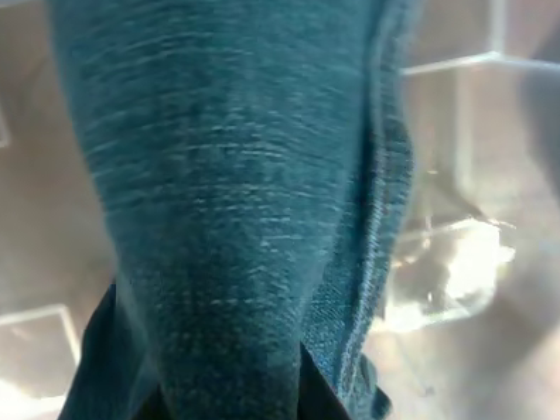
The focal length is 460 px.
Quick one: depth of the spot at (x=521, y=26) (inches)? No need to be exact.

It's roughly 11 in from the lens.

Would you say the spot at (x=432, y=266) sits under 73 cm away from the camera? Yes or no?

Yes.

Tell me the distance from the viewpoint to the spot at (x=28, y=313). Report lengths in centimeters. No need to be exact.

26 cm from the camera.

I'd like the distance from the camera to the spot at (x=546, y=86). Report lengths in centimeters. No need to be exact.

It's 29 cm away.

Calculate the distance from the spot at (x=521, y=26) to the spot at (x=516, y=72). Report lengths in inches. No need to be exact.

Straight line: 1 in.

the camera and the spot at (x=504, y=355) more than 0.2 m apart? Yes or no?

Yes.

